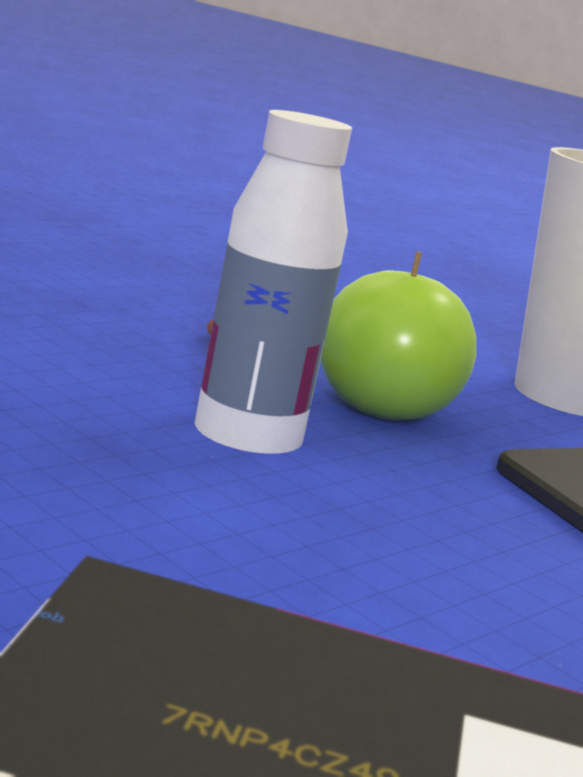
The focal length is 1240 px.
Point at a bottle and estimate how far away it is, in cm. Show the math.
Location: (277, 288)
Edges: (244, 450), (311, 115)
Apparent size = √((311 − 244)² + (450 − 115)²) = 342 px
Actual size ≈ 12.4 cm
Depth = focal length × actual size / apparent size = 1240 × 12.4 / 342 = 45.0 cm
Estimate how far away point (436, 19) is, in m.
3.51
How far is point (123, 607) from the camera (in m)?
0.28
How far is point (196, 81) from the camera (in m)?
1.68
